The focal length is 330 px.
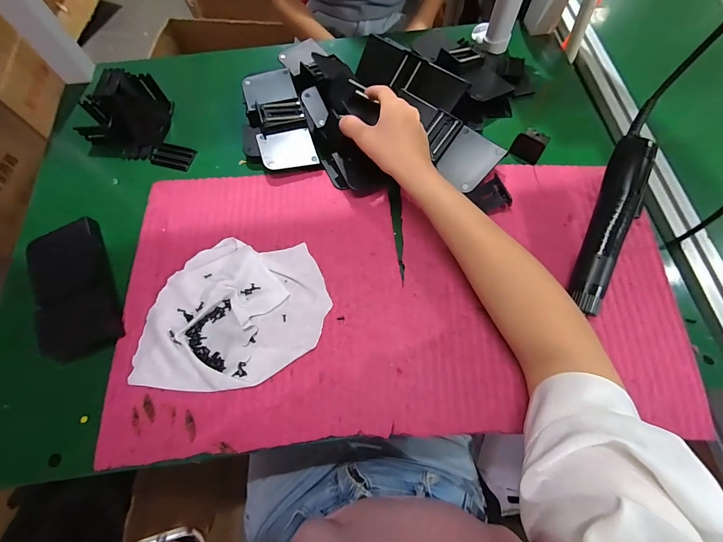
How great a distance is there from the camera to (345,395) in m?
0.338

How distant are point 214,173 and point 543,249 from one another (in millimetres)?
434

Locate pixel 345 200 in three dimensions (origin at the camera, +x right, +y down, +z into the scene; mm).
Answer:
(-21, -90, 422)

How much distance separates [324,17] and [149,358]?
850mm

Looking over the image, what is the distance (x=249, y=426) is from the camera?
0.327m

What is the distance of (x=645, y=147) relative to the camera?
0.351 m

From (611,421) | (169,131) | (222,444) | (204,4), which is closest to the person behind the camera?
(611,421)

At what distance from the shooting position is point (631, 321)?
0.358 meters

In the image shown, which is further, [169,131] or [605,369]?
[169,131]

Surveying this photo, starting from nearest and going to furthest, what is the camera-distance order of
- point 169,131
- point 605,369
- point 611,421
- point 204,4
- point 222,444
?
1. point 611,421
2. point 605,369
3. point 222,444
4. point 169,131
5. point 204,4

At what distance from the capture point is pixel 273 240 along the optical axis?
403mm

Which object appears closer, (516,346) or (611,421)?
(611,421)

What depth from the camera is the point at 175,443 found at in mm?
322

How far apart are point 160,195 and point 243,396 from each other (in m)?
0.284

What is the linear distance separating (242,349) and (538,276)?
0.304 metres

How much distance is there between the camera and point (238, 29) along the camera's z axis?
1.297 m

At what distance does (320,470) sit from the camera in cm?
48.5

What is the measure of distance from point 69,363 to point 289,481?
12.98 inches

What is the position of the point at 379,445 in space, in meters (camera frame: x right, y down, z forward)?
(0.028, 0.262, 0.495)

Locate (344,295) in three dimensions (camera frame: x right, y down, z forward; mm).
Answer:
(-20, 28, 378)

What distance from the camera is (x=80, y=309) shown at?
0.370m

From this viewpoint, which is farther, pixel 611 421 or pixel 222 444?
pixel 222 444

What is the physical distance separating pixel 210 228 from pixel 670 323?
1.757 feet
